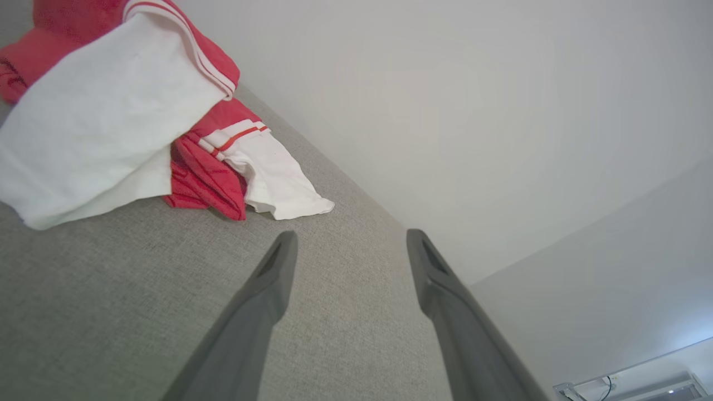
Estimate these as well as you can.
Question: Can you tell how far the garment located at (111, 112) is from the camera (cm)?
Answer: 13.1 cm.

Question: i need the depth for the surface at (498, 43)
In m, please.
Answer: 0.496 m.

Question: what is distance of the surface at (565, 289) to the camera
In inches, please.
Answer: 33.7 in.

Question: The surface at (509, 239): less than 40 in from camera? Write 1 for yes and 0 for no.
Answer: 1

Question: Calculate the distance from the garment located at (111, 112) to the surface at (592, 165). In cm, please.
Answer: 83.6 cm.

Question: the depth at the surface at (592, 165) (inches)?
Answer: 24.4 in.

